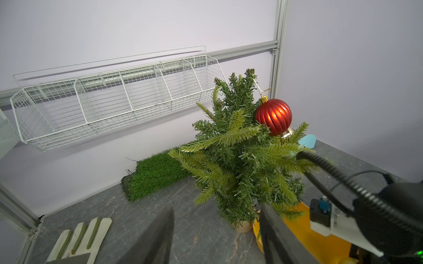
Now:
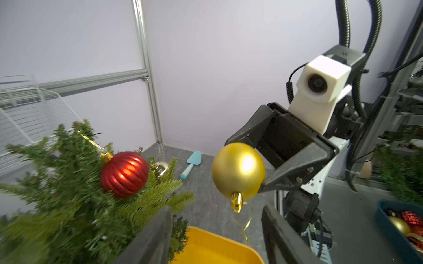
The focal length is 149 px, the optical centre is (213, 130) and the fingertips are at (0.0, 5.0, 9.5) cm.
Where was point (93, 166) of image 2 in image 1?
[249, 106]
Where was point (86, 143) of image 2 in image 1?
[253, 86]
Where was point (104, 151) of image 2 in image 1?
[263, 94]
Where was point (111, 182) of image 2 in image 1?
[265, 118]
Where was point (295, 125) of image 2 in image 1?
out of view
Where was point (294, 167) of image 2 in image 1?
out of view
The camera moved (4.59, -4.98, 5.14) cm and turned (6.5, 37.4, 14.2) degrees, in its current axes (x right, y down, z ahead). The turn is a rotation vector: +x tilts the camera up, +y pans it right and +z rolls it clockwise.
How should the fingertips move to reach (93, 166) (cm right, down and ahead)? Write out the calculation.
In image 1: (249, 106)
Lens distortion: small
Corrected for the turn = (249, 106) rotated by (-6.5, -37.4, -14.2) degrees = (143, 127)
Parallax in x = 143 - 93 = 50 px
Pixels from centre = 143 - 213 = -70 px
Depth = (focal length · move right - pixels from centre · move ahead) / parallax = (149 · 4.59 - (-70) · 5.14) / 50 = (683.91 - (-359.8)) / 50 = 1043.71 / 50 = 20.9 cm
Right of the camera ≈ -16.9 cm
Down from the camera ≈ 4.8 cm
From the fingertips = (right, down, depth) - fingertips = (-16.9, 4.8, 20.9) - (0.0, 5.0, 9.5) = (-16.9, -0.2, 11.4) cm
Between the fingers? no
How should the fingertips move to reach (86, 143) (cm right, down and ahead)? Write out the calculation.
In image 1: (253, 86)
Lens distortion: small
Corrected for the turn = (253, 86) rotated by (-6.5, -37.4, -14.2) degrees = (142, 106)
Parallax in x = 142 - 86 = 56 px
Pixels from centre = 142 - 213 = -71 px
Depth = (focal length · move right - pixels from centre · move ahead) / parallax = (149 · 4.59 - (-71) · 5.14) / 56 = (683.91 - (-364.94)) / 56 = 1048.85 / 56 = 18.7 cm
Right of the camera = (x - centre x) · depth / focal length = (86 - 213) · 18.7 / 149 = -15.9 cm
Down from the camera = (y - centre y) · depth / focal length = (143 - 130) · 18.7 / 149 = 1.6 cm
From the fingertips = (right, down, depth) - fingertips = (-15.9, 1.6, 18.7) - (0.0, 5.0, 9.5) = (-15.9, -3.4, 9.2) cm
Between the fingers? no
